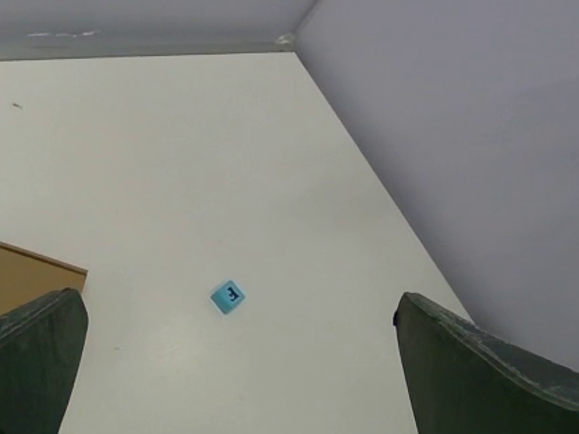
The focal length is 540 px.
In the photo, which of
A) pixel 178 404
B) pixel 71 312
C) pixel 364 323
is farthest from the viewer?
pixel 364 323

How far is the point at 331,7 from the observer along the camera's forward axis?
1036mm

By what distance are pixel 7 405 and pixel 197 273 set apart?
56.3cm

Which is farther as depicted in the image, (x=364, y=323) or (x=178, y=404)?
(x=364, y=323)

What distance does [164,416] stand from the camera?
0.55 meters

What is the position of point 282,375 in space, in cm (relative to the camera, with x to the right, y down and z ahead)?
(-0.9, 19.6, 65.6)

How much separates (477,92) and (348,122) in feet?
0.83

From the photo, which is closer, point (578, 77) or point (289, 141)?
point (578, 77)

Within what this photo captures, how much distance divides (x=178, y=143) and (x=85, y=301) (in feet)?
0.94

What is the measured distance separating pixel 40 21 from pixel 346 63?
1.836ft

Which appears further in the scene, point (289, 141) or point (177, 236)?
point (289, 141)

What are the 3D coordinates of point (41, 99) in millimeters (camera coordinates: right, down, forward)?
(-316, -150, 667)

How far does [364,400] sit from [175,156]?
419mm

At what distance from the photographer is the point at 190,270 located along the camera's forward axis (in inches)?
25.98

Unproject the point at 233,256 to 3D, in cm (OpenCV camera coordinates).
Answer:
(-7.6, 5.3, 71.0)

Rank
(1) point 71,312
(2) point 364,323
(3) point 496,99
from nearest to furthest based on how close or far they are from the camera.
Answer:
(1) point 71,312
(2) point 364,323
(3) point 496,99

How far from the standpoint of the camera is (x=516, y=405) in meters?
0.09

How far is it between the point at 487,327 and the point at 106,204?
69.2 centimetres

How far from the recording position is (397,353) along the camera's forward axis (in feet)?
2.59

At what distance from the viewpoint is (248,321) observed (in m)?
0.67

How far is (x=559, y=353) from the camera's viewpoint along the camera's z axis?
0.89 m

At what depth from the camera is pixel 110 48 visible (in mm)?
793

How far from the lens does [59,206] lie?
60.3cm
